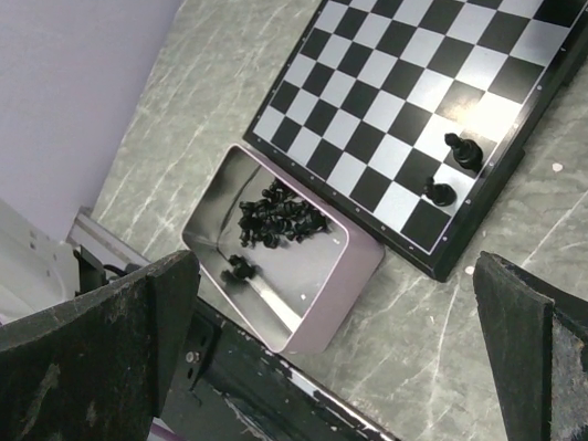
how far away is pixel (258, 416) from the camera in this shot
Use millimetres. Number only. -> 437
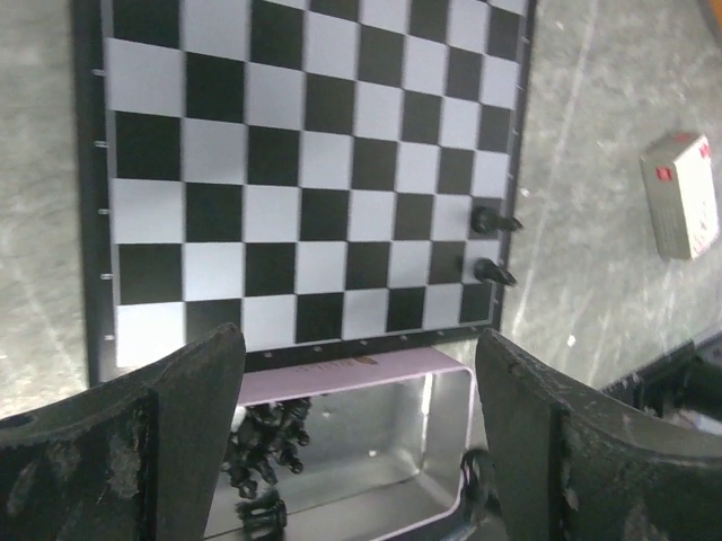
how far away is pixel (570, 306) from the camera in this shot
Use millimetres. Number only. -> 443
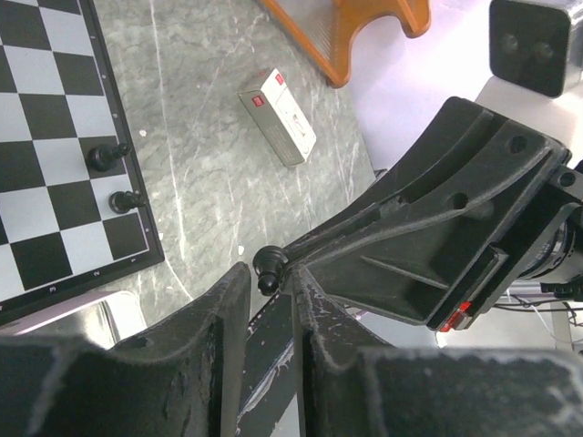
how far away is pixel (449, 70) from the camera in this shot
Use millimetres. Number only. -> 694
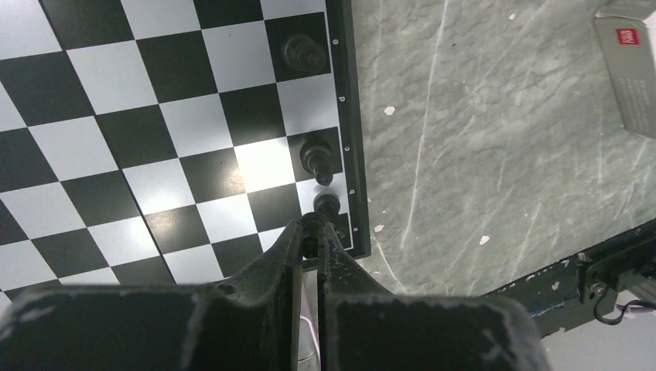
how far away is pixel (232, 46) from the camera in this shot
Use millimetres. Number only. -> 171
